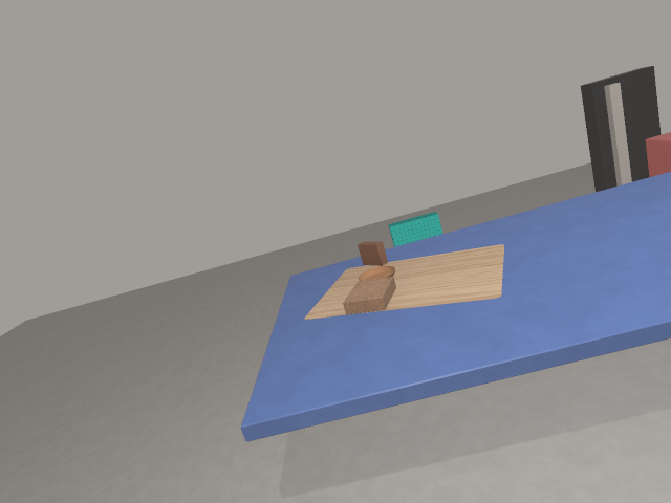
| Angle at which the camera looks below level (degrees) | 15 |
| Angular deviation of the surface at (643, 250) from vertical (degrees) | 90 |
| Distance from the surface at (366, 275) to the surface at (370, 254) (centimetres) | 9.4 |
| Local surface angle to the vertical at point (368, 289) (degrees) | 90 |
